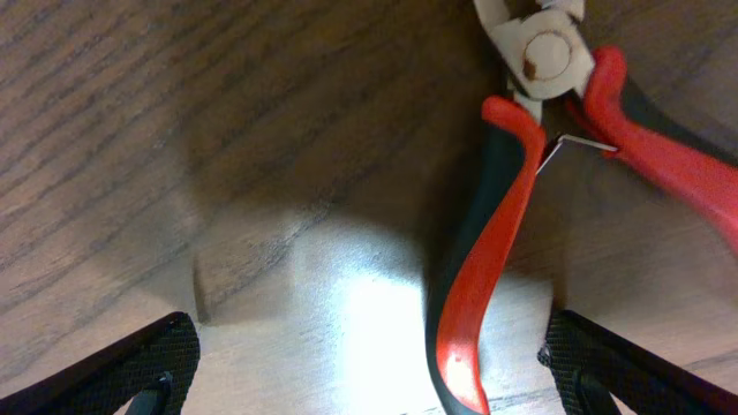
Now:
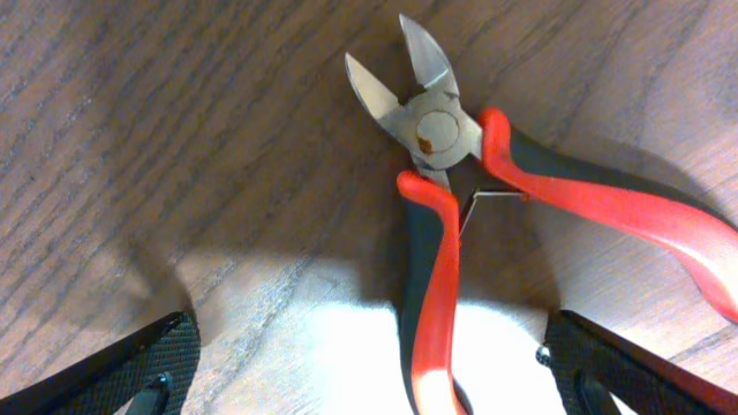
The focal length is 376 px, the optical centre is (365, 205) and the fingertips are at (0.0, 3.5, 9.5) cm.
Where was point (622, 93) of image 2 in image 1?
[735, 72]
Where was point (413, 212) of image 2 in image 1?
[492, 141]
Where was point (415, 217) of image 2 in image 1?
[494, 146]
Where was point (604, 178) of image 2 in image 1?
[705, 147]
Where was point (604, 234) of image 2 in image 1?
[675, 218]
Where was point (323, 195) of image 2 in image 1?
[396, 107]
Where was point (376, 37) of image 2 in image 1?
out of view
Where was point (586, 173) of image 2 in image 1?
[688, 137]
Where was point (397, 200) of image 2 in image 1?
[476, 126]
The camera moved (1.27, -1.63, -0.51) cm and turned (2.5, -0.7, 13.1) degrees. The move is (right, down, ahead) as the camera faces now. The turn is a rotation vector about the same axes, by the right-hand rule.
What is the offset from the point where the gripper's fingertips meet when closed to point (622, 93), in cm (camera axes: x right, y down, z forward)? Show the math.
Same point in image 1: (735, 72)
Lens distortion: small
Without the rotation = (735, 72) rotated by (-2.5, 0.7, -13.1) degrees = (699, 9)
Disparity in y = 9 - 93 = -84 px
Pixels from centre = 9 - 205 = -196 px
Depth = (focal length * move down - pixels from centre * move ahead) / disparity = (376 * (-1.63) - (-196) * (-0.51)) / (-84) = (-612.88 - 99.96) / (-84) = -712.84 / (-84) = 8.5 cm
Right of the camera = (x - centre x) * depth / focal length = (622 - 365) * 8.5 / 376 = 5.8 cm
Down from the camera = (y - centre y) * depth / focal length = (93 - 205) * 8.5 / 376 = -2.5 cm
Offset = (right, down, depth) - fingertips = (5.8, -2.5, 8.5) - (0.0, 3.5, 9.5) = (5.8, -6.0, -1.0) cm
Would closing now pinch that exact spot? no
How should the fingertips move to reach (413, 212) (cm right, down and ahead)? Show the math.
Same point in image 1: (492, 141)
Lens distortion: small
Without the rotation = (492, 141) rotated by (-2.5, 0.7, -13.1) degrees = (480, 130)
Disparity in y = 130 - 212 = -82 px
Pixels from centre = 130 - 205 = -75 px
Depth = (focal length * move down - pixels from centre * move ahead) / disparity = (376 * (-1.63) - (-75) * (-0.51)) / (-82) = (-612.88 - 38.25) / (-82) = -651.13 / (-82) = 7.9 cm
Right of the camera = (x - centre x) * depth / focal length = (413 - 365) * 7.9 / 376 = 1.0 cm
Down from the camera = (y - centre y) * depth / focal length = (212 - 205) * 7.9 / 376 = 0.1 cm
Offset = (right, down, depth) - fingertips = (1.0, 0.1, 7.9) - (0.0, 3.5, 9.5) = (1.0, -3.4, -1.6) cm
Would closing now pinch that exact spot? no
